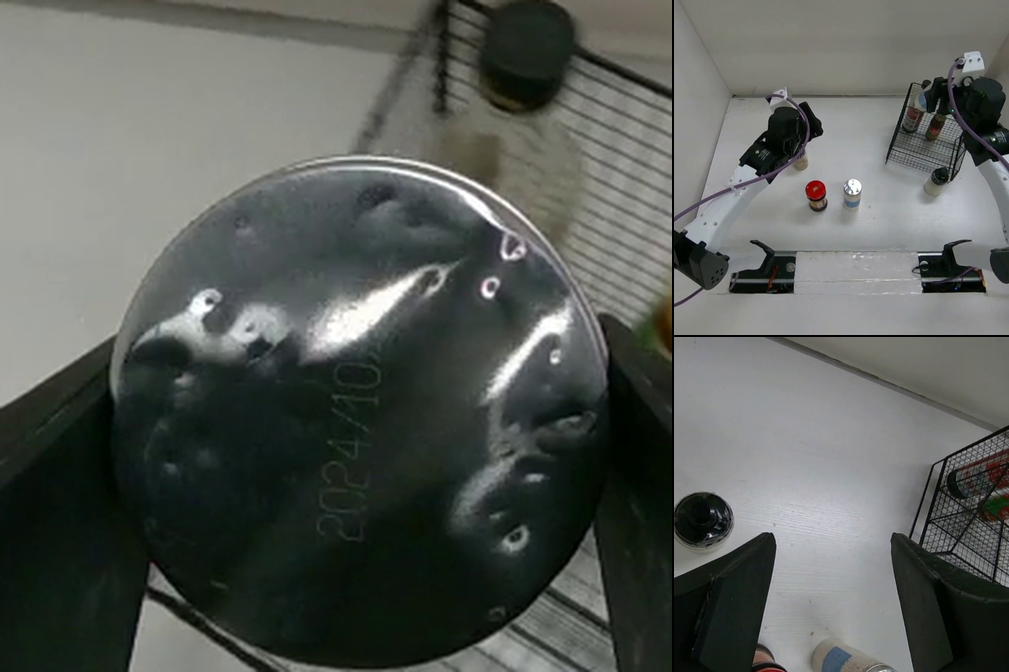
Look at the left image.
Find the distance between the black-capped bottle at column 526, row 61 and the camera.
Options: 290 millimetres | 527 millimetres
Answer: 290 millimetres
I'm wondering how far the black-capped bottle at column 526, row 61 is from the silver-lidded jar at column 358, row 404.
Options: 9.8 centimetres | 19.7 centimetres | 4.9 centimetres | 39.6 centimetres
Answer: 19.7 centimetres
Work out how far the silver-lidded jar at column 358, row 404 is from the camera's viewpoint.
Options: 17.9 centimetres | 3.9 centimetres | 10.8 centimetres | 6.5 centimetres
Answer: 10.8 centimetres
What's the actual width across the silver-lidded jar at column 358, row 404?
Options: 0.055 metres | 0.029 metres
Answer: 0.055 metres
